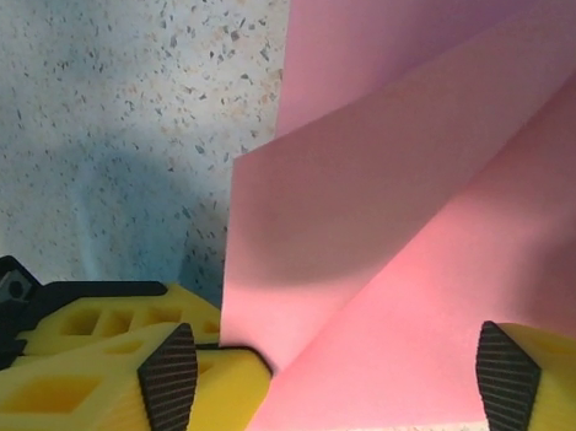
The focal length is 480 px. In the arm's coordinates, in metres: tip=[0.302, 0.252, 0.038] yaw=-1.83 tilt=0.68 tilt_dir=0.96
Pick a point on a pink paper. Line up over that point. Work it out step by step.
Pink paper: pixel (553, 240)
Going straight down, the gripper lands at: (413, 286)
Gap right in the image ≈ 0.030 m
Gap up in the image ≈ 0.019 m
Image right, in the arm's axes = (cos(yaw), sin(yaw)) = (cos(-1.83), sin(-1.83)) = (-0.256, -0.967)
Image up, in the arm's axes = (-sin(yaw), cos(yaw)) = (0.967, -0.256)
Move = gap right × image right + gap up × image up = 0.030 × (-0.256, -0.967) + 0.019 × (0.967, -0.256) = (0.011, -0.034) m
Goal = tip + move = (0.302, 0.252) + (0.011, -0.034) = (0.313, 0.218) m
Distance to move = √(0.011² + (-0.034)²) = 0.036 m
Already lined up (within 0.02 m)? 0.036 ≥ 0.02, so no
